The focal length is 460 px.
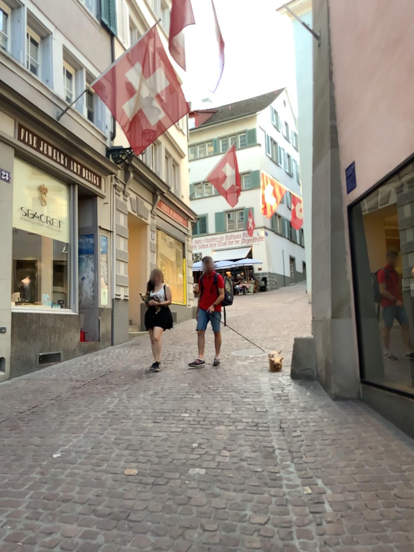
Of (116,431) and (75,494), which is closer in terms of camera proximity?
(75,494)

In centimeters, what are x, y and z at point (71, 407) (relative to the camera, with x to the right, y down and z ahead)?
(-133, 136, 451)

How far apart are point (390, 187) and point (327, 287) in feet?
4.06

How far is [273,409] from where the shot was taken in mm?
4309

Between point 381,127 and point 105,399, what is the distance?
146 inches

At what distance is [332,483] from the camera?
2.81m

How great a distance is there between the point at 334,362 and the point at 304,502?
2.36 metres

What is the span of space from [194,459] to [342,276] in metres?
2.54

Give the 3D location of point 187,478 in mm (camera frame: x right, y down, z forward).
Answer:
(-118, 1327, 2902)

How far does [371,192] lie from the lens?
420cm

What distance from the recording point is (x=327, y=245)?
16.1 feet

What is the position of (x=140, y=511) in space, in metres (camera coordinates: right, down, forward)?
(-0.36, 1.33, 2.51)

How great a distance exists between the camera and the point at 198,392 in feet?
16.4

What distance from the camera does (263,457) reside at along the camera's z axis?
3.22 m

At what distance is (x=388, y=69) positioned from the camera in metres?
3.68

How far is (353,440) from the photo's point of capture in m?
3.47

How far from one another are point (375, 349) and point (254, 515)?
2.65m

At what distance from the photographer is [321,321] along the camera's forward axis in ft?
16.2

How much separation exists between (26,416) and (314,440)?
2.66 m
